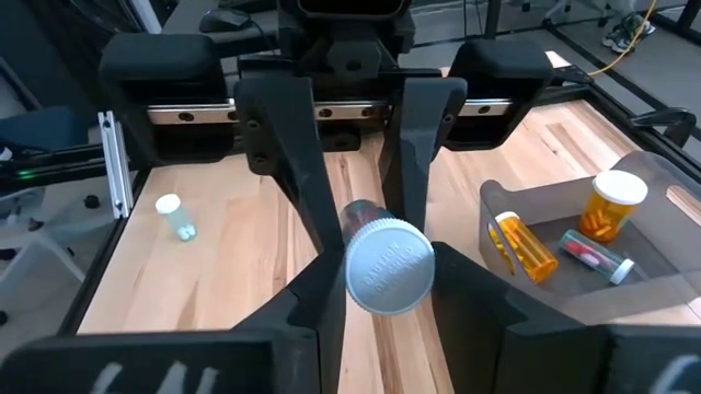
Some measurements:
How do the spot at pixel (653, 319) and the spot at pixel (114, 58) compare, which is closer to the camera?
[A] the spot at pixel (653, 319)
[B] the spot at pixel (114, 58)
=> [B]
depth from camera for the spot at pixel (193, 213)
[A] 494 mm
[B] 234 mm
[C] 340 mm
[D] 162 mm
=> [A]
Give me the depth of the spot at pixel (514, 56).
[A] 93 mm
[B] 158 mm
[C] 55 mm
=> [B]
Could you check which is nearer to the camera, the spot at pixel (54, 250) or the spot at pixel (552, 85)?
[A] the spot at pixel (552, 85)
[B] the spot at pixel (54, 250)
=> [A]
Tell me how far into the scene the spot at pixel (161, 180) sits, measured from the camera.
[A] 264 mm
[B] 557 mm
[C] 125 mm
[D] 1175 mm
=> [B]
